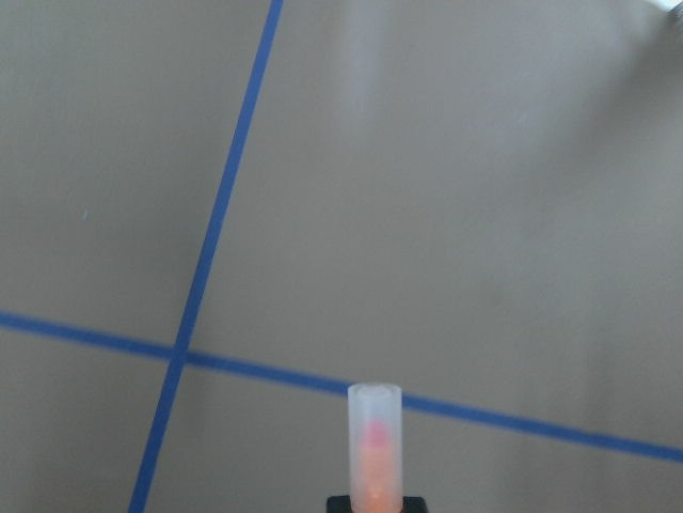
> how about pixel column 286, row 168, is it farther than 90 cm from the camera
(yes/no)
no
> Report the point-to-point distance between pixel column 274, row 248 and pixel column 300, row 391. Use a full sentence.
The distance separating pixel column 274, row 248 and pixel column 300, row 391 is roughly 10.8 cm.
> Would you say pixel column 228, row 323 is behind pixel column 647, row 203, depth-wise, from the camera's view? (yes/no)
no
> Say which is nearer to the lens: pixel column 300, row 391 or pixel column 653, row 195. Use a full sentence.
From the camera's viewpoint, the closer of pixel column 300, row 391 and pixel column 653, row 195 is pixel column 300, row 391.
